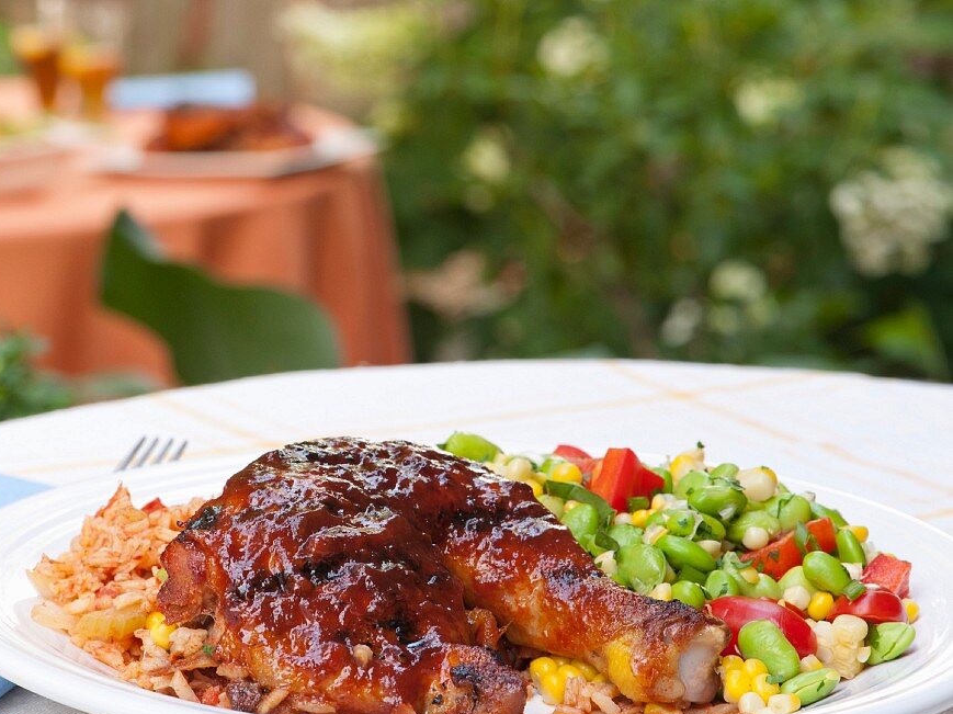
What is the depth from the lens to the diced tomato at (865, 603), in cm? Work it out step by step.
Edge pixels: (831, 612), (905, 609)
Physical size across the view ≈ 2.1 cm
Size in pixels = √((905 − 831)² + (612 − 609)²) = 74 px
Focal length ≈ 2470 px
Depth = focal length × physical size ÷ size in pixels = 2470 × 2.1 ÷ 74 = 70.1 cm
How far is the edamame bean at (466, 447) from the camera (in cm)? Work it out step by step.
Edge pixels: (446, 439), (500, 454)
Physical size across the view ≈ 1.9 cm
Size in pixels = √((500 − 446)² + (454 − 439)²) = 56 px
Depth = focal length × physical size ÷ size in pixels = 2470 × 1.9 ÷ 56 = 83.8 cm
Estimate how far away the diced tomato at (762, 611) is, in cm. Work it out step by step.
Edge pixels: (709, 603), (816, 650)
Physical size across the view ≈ 3.3 cm
Size in pixels = √((816 − 709)² + (650 − 603)²) = 117 px
Depth = focal length × physical size ÷ size in pixels = 2470 × 3.3 ÷ 117 = 69.7 cm
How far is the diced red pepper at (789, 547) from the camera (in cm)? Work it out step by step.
Edge pixels: (752, 566), (835, 527)
Physical size across the view ≈ 2.8 cm
Size in pixels = √((835 − 752)² + (566 − 527)²) = 92 px
Depth = focal length × physical size ÷ size in pixels = 2470 × 2.8 ÷ 92 = 75.2 cm
